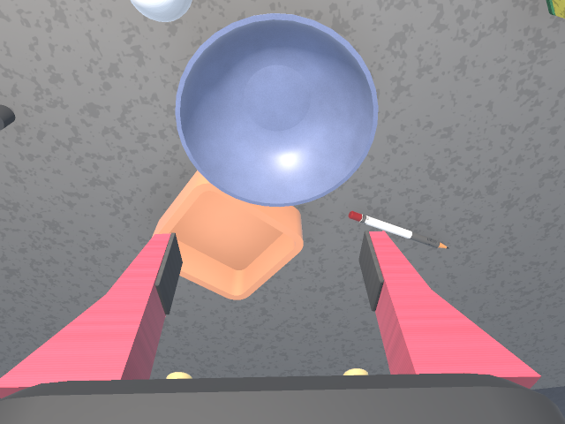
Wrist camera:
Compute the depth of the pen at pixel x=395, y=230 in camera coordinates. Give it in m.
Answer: about 0.351 m
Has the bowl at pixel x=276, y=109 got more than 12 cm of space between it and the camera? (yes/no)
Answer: yes
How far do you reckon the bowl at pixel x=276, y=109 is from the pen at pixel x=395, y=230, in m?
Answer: about 0.168 m
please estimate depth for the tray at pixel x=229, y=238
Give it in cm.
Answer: about 36.2 cm
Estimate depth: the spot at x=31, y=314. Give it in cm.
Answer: about 43.9 cm
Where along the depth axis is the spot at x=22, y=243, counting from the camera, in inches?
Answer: about 14.4 in
